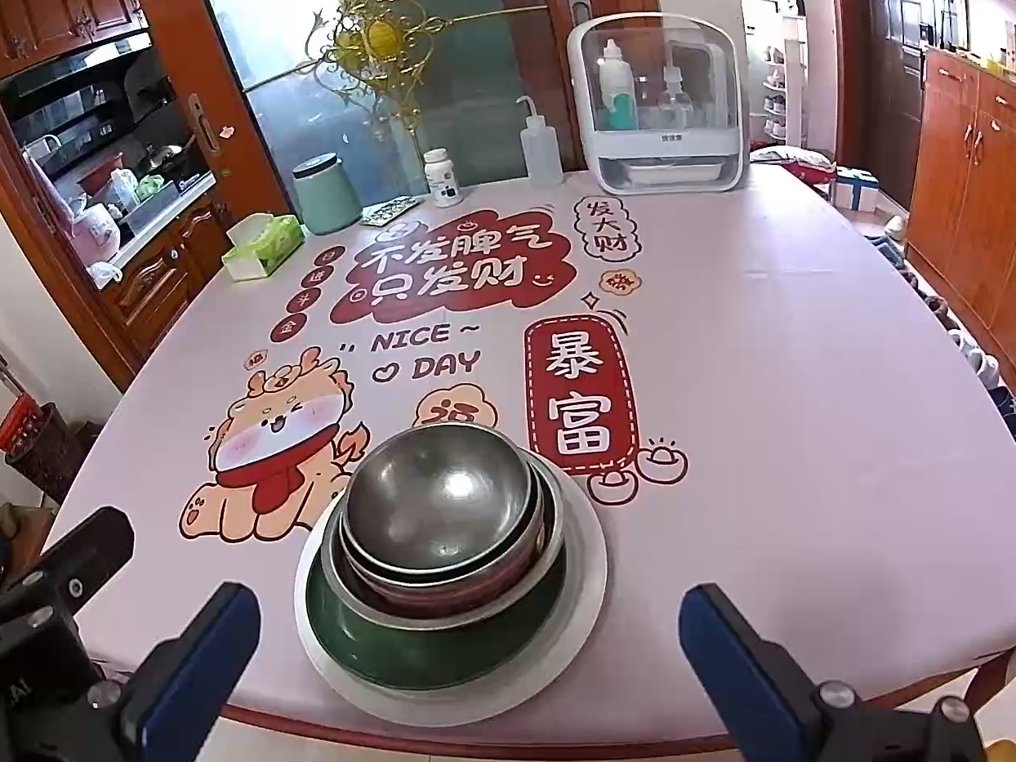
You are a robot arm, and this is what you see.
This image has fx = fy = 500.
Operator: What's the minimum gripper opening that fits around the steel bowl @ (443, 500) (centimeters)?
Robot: Probably around 11 cm.
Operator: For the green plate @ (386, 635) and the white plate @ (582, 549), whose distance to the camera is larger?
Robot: The white plate, it's more distant.
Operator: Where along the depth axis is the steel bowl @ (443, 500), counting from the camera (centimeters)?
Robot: The depth is 29 cm.
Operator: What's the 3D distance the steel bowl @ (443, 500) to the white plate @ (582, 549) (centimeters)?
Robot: approx 10 cm
